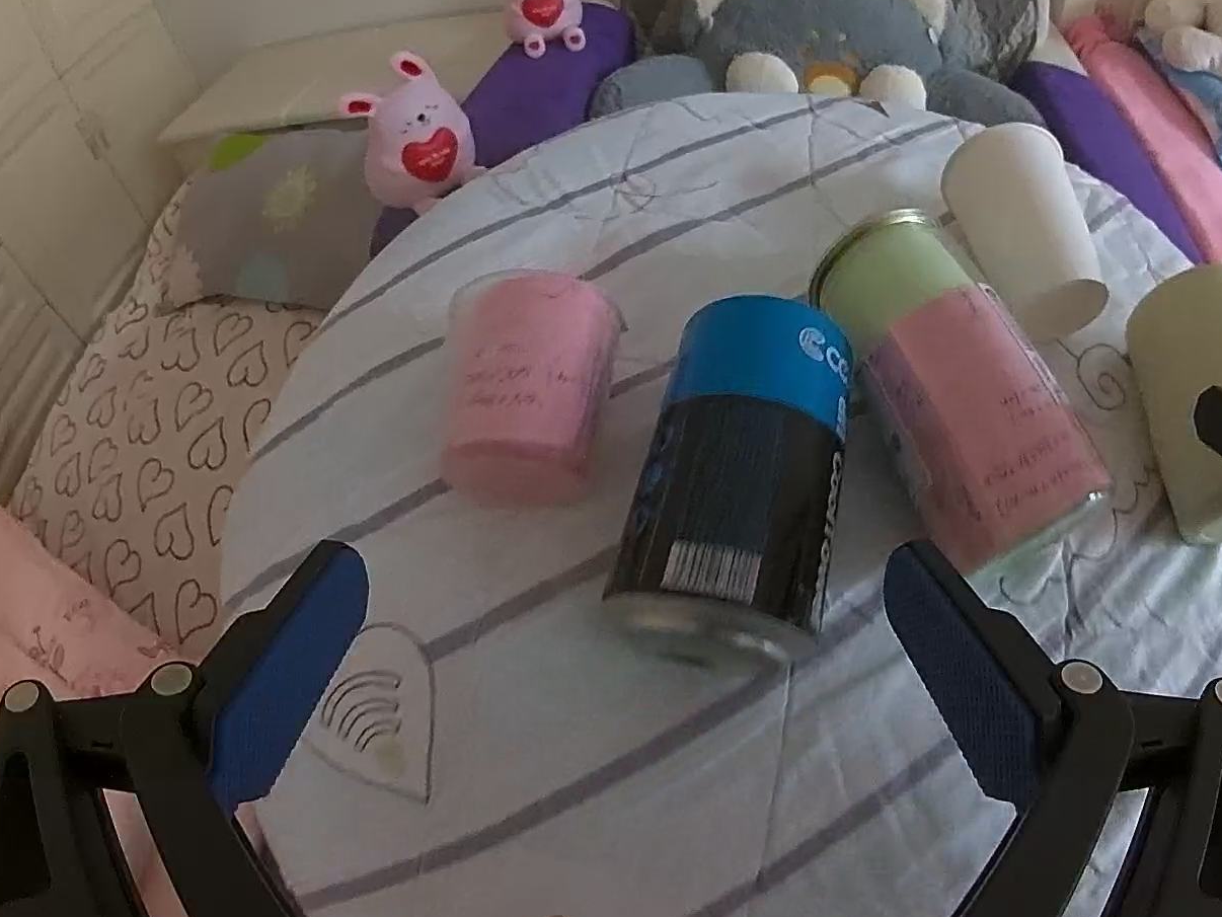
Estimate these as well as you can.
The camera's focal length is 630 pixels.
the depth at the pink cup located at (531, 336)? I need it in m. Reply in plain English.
The pink cup located at (531, 336) has a depth from the camera of 0.211 m.

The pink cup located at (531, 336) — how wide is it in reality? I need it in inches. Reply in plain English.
Edge to edge, the pink cup located at (531, 336) spans 2.1 in.

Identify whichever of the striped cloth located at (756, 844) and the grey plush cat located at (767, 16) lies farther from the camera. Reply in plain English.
Between the striped cloth located at (756, 844) and the grey plush cat located at (767, 16), the one lying at greater depth is the grey plush cat.

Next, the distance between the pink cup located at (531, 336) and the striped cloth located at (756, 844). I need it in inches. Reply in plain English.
Straight-line distance, the pink cup located at (531, 336) to the striped cloth located at (756, 844): 7.3 in.

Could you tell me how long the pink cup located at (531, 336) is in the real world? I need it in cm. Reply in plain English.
Judging from the image, the pink cup located at (531, 336) is about 8.4 cm long.

